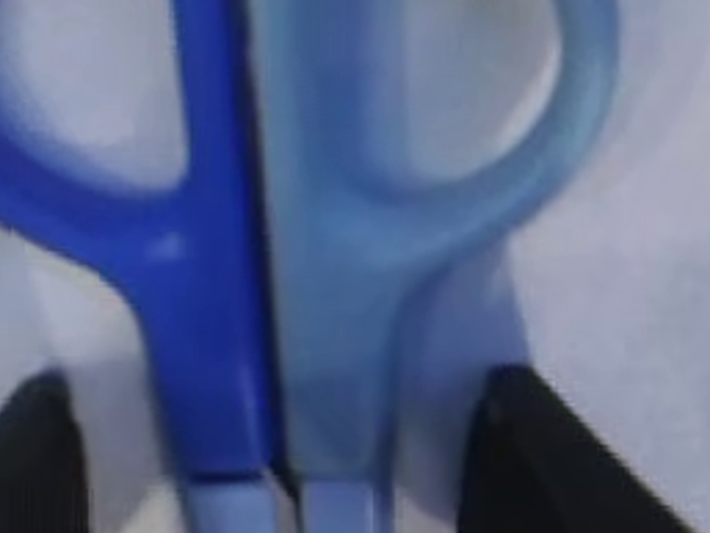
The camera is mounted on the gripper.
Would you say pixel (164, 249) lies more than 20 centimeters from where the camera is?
no

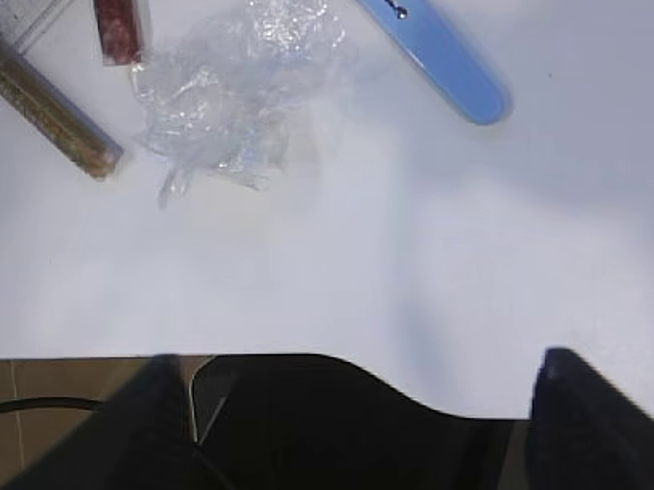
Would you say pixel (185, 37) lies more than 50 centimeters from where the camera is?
no

